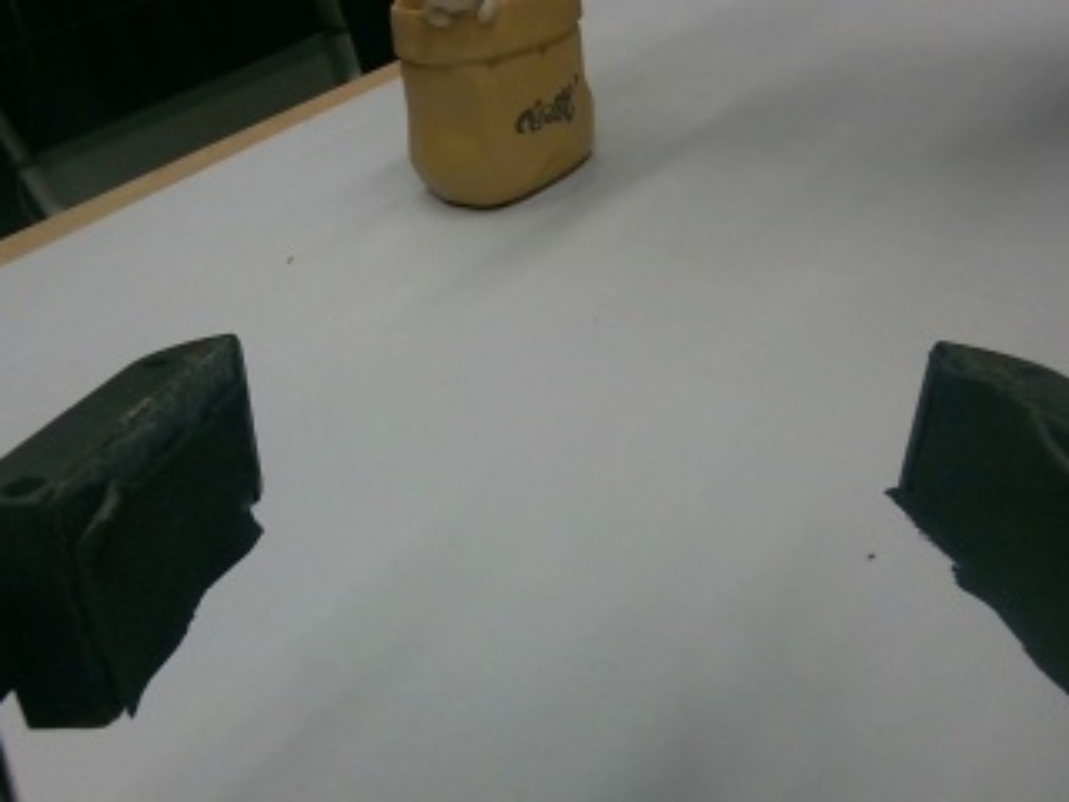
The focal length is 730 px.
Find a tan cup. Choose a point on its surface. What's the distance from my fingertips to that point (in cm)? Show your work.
Where the fingertips would meet: pixel (593, 442), depth ~ 11.2 cm
Tan cup: pixel (492, 105), depth ~ 28.4 cm
Ahead = object depth - fingertip depth = 28.4 - 11.2 = 17.2 cm
Right of the fingertips ~ -2.3 cm
Down from the fingertips ~ -12.2 cm
Distance = sqrt(ahead**2 + right**2 + down**2) = sqrt(17.2**2 + (-2.3)**2 + (-12.2)**2) = 21.2 cm
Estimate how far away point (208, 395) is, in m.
0.087
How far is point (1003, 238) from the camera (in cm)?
23.8
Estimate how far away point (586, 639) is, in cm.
15.5
